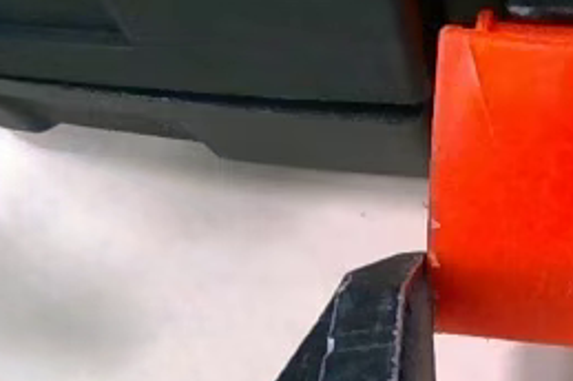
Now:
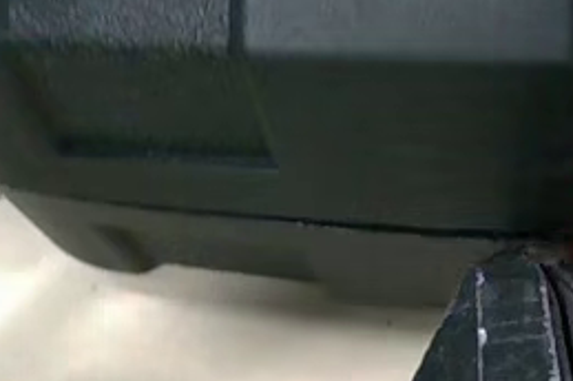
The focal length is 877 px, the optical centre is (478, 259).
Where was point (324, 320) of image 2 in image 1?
[214, 169]
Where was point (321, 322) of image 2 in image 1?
[212, 172]
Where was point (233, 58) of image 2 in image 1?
out of view
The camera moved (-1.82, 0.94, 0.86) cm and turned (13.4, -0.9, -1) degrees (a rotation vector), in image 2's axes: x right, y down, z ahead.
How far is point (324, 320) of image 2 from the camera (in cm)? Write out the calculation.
Match in image 1: (214, 169)
Lens distortion: small
Corrected for the turn = (214, 169) rotated by (-13.4, 0.9, 1) degrees = (228, 371)
Disparity in x = 228 − 324 = -96 px
Pixels from centre = 228 − 478 = -250 px
Depth = (focal length × move right − pixels from centre × move ahead) ÷ disparity = (877 × (-1.82) − (-250) × 0.86) ÷ (-96) = (-1596.14 − (-215)) ÷ (-96) = -1381.14 ÷ (-96) = 14.4 cm
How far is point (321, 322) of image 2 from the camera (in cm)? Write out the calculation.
Match in image 1: (212, 172)
Lens distortion: small
Corrected for the turn = (212, 172) rotated by (-13.4, 0.9, 1) degrees = (226, 374)
Disparity in x = 226 − 321 = -95 px
Pixels from centre = 226 − 478 = -252 px
Depth = (focal length × move right − pixels from centre × move ahead) ÷ disparity = (877 × (-1.82) − (-252) × 0.86) ÷ (-95) = (-1596.14 − (-216.72)) ÷ (-95) = -1379.42 ÷ (-95) = 14.5 cm
